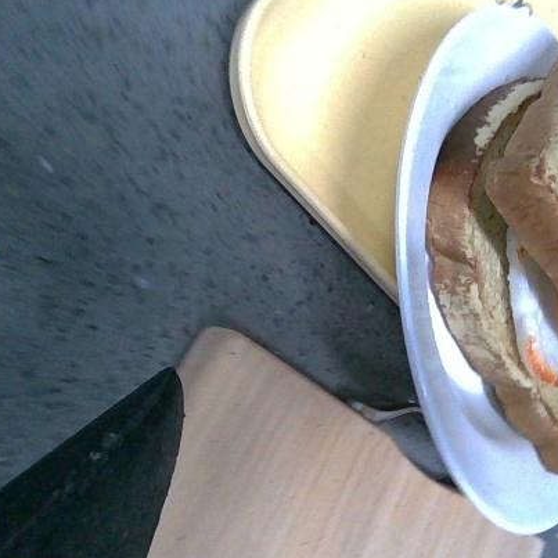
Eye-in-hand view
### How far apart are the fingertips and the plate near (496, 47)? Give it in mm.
I estimate 144 mm.

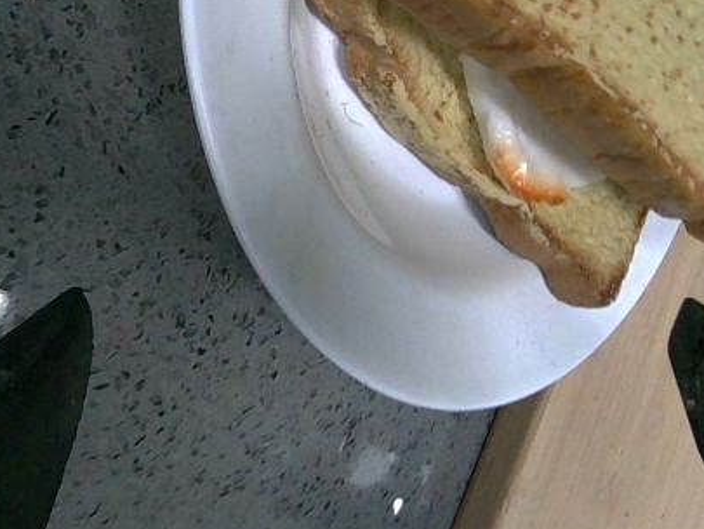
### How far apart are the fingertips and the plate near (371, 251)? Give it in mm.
I estimate 56 mm.

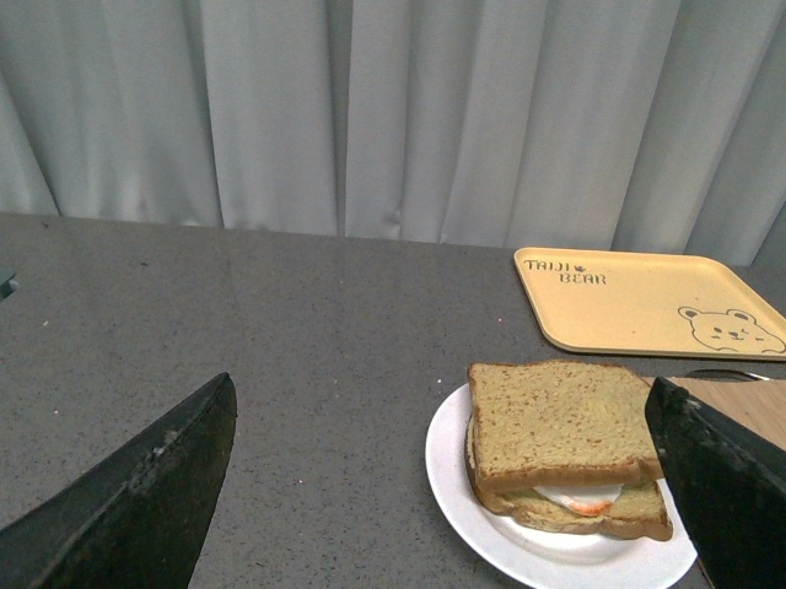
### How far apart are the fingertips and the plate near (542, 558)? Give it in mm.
I estimate 275 mm.

